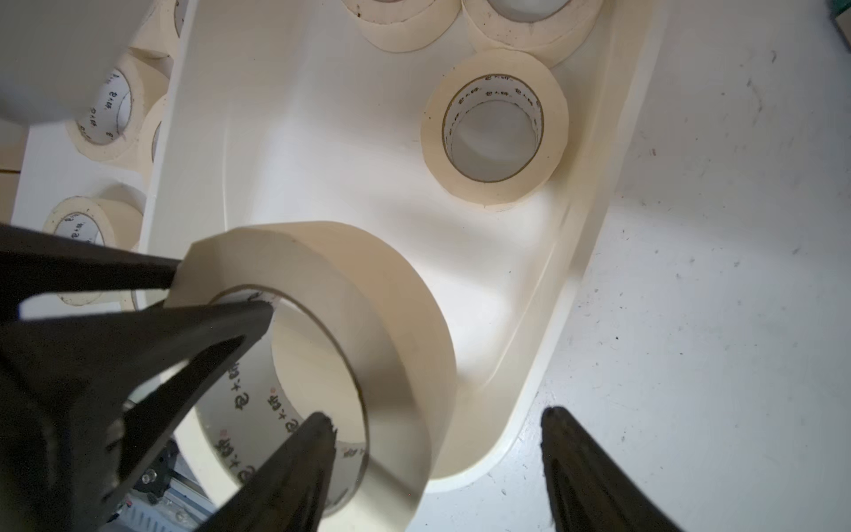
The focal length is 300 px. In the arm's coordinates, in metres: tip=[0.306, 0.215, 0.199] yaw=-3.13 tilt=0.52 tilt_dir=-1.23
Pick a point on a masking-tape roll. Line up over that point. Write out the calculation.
Masking-tape roll: pixel (506, 76)
Where the gripper would land: (471, 326)
Gap right in the picture ≈ 0.029 m
Gap up in the picture ≈ 0.193 m
Picture right, in the arm's axes = (cos(yaw), sin(yaw)) = (cos(-3.13), sin(-3.13)) = (-1.000, -0.012)
Picture up, in the arm's axes = (-sin(yaw), cos(yaw)) = (0.012, -1.000)
Move = gap right · picture right + gap up · picture up = 0.029 · (-1.000, -0.012) + 0.193 · (0.012, -1.000) = (-0.027, -0.193) m
Goal = tip + move = (0.306, 0.215) + (-0.027, -0.193) = (0.279, 0.022) m
Length of the move = √((-0.027)² + (-0.193)²) = 0.195 m
Lined up before moving (within 0.02 m)? 0.195 ≥ 0.02, so no
